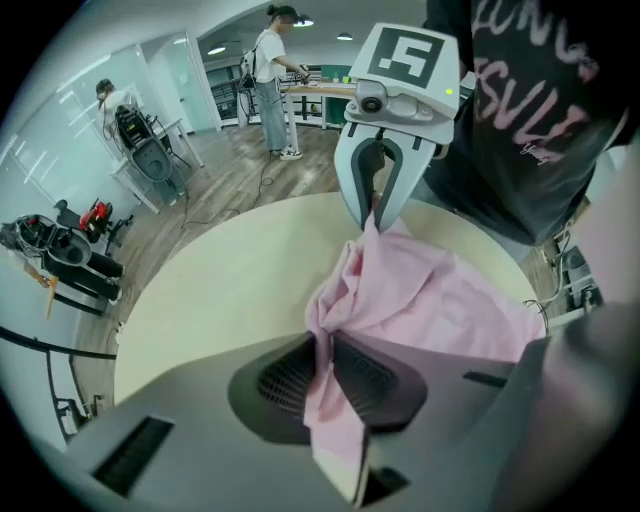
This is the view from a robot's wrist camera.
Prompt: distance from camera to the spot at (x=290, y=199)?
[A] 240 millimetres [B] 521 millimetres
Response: A

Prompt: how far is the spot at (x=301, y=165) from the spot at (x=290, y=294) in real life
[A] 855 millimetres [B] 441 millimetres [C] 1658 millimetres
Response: C

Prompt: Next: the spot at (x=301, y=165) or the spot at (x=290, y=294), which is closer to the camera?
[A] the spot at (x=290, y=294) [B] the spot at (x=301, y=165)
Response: A

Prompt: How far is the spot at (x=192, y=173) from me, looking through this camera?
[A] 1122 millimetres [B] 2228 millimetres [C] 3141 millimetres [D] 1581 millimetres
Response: D

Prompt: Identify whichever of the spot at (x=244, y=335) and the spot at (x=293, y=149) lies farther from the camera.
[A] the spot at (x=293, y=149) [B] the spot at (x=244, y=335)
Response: A

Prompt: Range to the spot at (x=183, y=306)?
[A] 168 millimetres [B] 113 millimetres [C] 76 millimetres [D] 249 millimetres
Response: A

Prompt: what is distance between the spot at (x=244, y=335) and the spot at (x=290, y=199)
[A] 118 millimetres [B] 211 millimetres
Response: B

